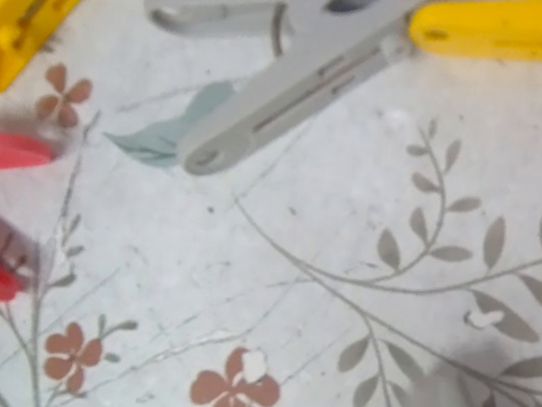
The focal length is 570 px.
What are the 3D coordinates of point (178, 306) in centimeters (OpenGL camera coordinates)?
(-1.7, -2.0, -12.0)

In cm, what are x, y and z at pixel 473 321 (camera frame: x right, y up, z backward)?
(3.6, -1.9, -9.6)

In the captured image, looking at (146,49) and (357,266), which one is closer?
(357,266)

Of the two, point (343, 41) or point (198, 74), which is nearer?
point (343, 41)

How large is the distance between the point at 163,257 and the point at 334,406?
1.76 inches

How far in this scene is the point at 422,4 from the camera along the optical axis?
9.9cm

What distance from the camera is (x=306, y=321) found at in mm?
109

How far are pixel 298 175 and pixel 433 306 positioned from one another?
35 millimetres

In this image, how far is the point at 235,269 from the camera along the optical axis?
11.7 centimetres

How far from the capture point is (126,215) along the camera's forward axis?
0.421ft

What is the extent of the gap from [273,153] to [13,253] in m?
0.06

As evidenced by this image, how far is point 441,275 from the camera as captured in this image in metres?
0.10

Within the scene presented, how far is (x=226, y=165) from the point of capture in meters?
0.12

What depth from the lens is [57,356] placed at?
129 mm

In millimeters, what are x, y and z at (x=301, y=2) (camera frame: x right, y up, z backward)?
(7, 31, -108)

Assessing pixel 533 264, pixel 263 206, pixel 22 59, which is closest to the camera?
pixel 533 264

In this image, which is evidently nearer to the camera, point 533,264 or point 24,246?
point 533,264

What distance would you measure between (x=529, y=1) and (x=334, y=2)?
3.3cm

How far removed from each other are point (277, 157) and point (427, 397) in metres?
0.05

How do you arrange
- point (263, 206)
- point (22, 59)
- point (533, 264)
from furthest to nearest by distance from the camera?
point (22, 59), point (263, 206), point (533, 264)

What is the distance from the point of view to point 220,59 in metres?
0.13

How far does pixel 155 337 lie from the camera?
12.1 centimetres
